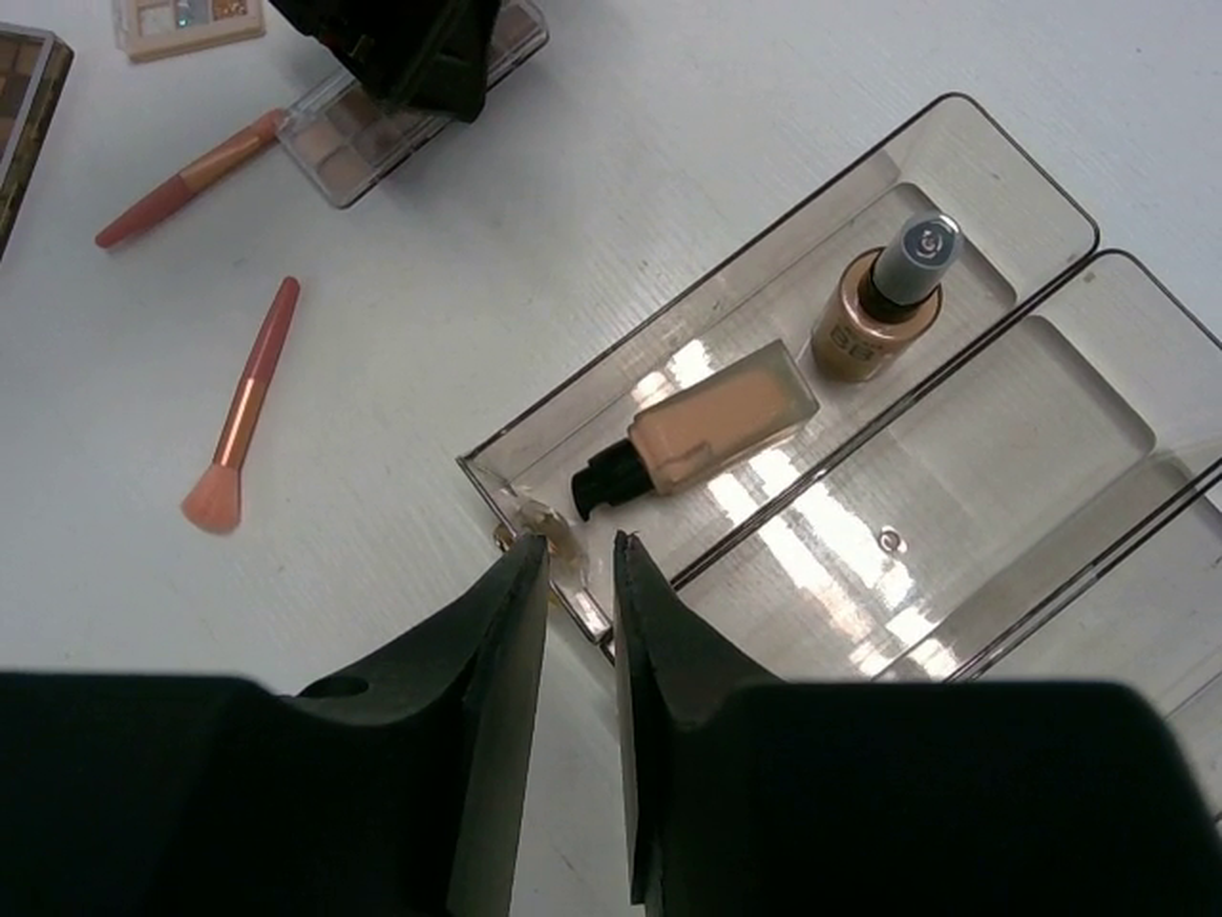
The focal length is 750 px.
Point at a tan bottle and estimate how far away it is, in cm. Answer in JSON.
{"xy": [884, 304], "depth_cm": 25.3}
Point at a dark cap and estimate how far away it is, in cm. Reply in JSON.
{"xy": [613, 478], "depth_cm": 29.0}
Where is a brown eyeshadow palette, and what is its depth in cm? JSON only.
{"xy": [35, 62], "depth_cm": 36.5}
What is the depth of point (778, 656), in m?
0.301
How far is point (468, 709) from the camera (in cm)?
6.8
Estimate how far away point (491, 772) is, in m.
0.078
